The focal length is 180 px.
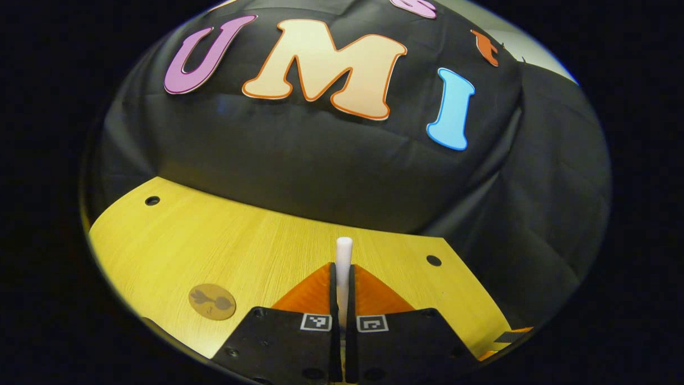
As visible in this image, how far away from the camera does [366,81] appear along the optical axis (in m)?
0.34

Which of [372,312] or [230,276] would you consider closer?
[372,312]

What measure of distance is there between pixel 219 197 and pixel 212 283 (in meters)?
0.33

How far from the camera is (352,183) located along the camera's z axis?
0.48 metres

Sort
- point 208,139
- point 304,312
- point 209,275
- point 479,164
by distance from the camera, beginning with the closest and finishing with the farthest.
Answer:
point 304,312 → point 209,275 → point 208,139 → point 479,164

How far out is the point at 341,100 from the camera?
364mm

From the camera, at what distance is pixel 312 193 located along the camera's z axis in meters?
0.48

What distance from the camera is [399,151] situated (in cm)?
44.4

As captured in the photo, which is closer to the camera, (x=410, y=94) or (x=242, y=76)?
(x=242, y=76)

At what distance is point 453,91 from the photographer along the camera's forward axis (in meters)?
0.36

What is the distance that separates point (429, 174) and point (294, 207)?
41.6 centimetres

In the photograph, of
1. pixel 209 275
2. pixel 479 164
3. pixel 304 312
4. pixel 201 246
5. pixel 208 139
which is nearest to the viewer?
pixel 304 312

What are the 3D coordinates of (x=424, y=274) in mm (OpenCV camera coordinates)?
(217, 249, 395)

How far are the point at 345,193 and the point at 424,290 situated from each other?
1.179 ft

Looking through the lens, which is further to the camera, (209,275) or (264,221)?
(264,221)

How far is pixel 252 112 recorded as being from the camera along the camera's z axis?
34.6cm

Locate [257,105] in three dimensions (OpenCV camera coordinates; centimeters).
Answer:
(-20.0, -23.0, 33.9)

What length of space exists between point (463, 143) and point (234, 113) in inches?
25.63

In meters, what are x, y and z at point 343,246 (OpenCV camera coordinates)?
(0.001, 0.048, 0.133)

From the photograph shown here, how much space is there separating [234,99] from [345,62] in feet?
0.92

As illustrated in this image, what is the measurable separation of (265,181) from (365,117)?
0.32m

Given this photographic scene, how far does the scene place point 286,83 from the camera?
320 mm

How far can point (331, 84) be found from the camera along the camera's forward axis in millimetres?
340
